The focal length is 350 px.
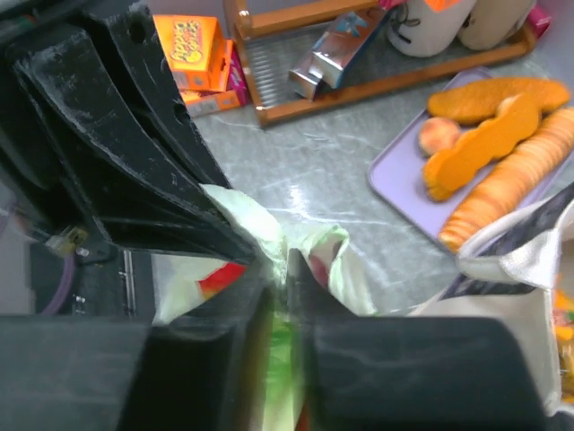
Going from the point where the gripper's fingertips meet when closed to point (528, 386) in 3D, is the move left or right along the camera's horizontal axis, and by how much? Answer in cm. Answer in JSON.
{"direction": "right", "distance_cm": 2.6}

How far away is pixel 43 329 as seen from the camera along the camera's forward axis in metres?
0.03

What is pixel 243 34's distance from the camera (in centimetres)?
43.4

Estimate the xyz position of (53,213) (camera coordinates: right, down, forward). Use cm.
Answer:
(-10.5, 0.0, 15.3)

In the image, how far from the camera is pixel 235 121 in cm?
56.4

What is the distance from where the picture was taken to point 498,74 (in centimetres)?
60.1

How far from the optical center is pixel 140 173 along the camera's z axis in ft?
0.43

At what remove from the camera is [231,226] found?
0.505 ft

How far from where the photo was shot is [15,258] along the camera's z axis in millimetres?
479

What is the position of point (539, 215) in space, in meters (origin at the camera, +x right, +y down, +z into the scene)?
(0.216, 0.002, 0.307)

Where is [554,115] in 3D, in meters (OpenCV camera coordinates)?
(0.405, -0.152, 0.542)

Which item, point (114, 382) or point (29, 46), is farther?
point (29, 46)

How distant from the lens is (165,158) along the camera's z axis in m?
0.14

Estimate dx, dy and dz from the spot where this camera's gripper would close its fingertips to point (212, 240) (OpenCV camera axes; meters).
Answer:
(-0.033, -0.006, 0.015)

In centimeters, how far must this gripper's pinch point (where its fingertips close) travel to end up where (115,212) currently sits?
7.8

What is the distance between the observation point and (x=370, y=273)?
19.33 inches

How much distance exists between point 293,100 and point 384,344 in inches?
22.29

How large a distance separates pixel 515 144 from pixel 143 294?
0.59 metres

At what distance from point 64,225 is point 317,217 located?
38.2 centimetres

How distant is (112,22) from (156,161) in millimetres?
48

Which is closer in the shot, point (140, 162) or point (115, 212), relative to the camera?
point (140, 162)

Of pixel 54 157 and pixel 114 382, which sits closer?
pixel 114 382

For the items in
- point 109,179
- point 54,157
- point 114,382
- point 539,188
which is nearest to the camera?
point 114,382

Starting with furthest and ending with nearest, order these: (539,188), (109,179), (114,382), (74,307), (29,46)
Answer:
(539,188) > (74,307) > (109,179) > (29,46) > (114,382)

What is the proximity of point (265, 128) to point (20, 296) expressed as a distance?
412mm

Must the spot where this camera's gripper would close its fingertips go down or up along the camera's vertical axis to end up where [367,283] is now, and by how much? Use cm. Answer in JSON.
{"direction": "down", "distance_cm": 7.7}

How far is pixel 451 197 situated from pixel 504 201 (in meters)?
0.07
